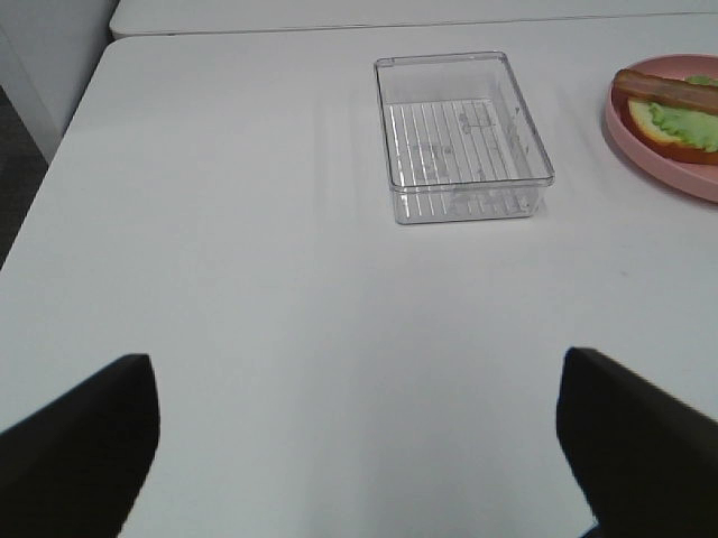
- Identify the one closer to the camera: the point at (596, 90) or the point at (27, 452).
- I'd say the point at (27, 452).
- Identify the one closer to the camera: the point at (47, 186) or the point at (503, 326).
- I'd say the point at (503, 326).
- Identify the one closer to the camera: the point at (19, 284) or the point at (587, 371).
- I'd say the point at (587, 371).
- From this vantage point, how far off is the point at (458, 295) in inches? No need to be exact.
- Somewhere near 17in.
